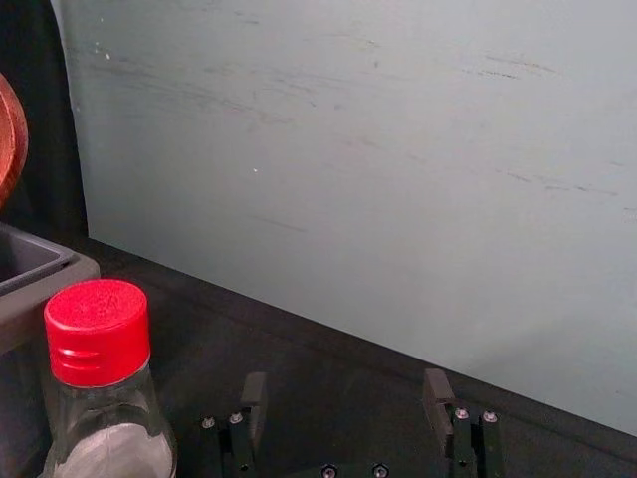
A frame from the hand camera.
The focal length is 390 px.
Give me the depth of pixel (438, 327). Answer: ~714 millimeters
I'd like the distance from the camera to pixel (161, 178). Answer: ~788 millimeters
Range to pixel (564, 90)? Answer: ~512 millimeters
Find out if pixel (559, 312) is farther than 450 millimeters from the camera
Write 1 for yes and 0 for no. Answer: 1
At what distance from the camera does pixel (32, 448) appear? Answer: ~166 millimeters
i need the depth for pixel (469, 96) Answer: ~553 millimeters
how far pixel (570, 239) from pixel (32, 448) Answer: ~653 millimeters
